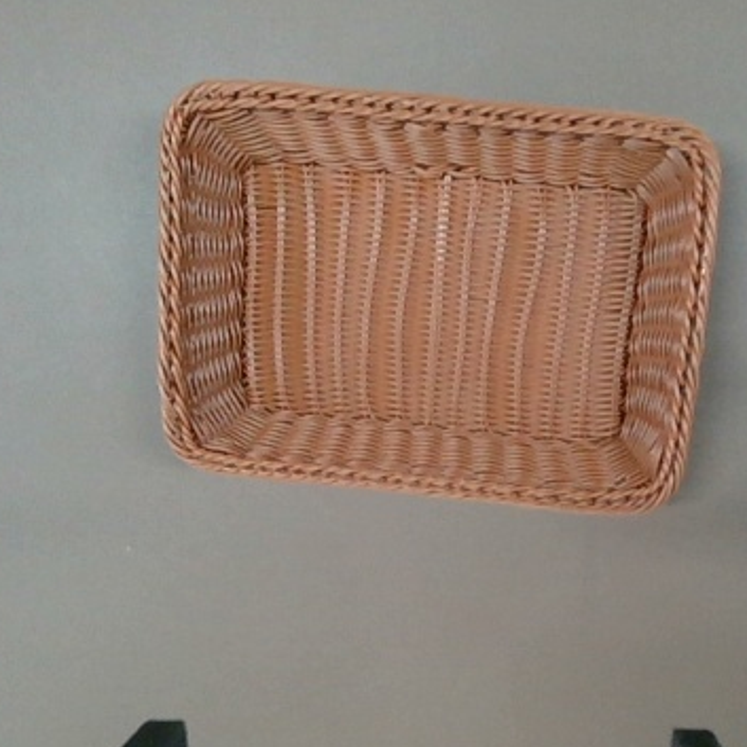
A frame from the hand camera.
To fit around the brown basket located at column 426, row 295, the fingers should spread 24.2 cm.
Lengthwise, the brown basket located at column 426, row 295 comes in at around 34.4 cm.
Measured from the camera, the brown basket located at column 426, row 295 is 57.0 cm away.
